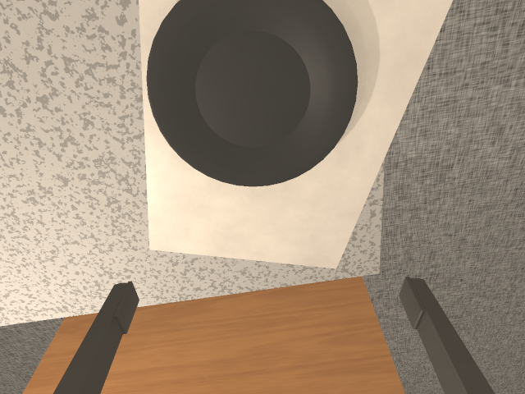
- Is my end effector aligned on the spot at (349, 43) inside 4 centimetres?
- no
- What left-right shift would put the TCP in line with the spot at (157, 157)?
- 13.3 centimetres left
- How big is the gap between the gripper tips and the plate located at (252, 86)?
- 27.6 centimetres
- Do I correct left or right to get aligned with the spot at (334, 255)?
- right
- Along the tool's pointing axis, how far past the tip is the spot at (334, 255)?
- 27.8 centimetres
